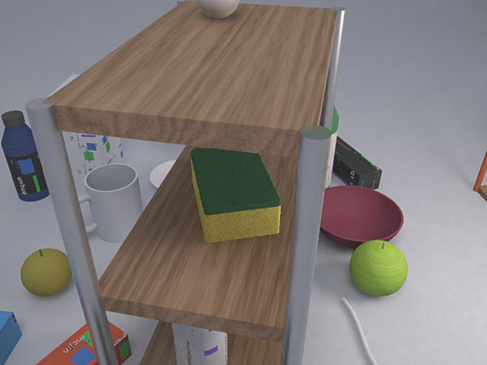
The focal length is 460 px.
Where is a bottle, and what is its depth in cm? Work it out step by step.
Pixel: (23, 157)
Endpoints: (9, 111), (34, 201)
Apparent size = √((34 - 9)² + (201 - 111)²) = 93 px
Actual size ≈ 14.9 cm
Depth = focal length · actual size / apparent size = 460 · 14.9 / 93 = 73.7 cm
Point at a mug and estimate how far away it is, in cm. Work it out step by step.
Pixel: (112, 204)
Endpoints: (105, 164), (116, 242)
Apparent size = √((116 - 105)² + (242 - 164)²) = 79 px
Actual size ≈ 11.4 cm
Depth = focal length · actual size / apparent size = 460 · 11.4 / 79 = 66.4 cm
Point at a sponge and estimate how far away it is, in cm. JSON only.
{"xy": [233, 195], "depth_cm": 39.9}
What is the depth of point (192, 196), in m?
0.462
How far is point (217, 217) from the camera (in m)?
0.388
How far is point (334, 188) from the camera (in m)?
0.712
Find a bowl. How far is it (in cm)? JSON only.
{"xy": [358, 216], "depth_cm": 71.1}
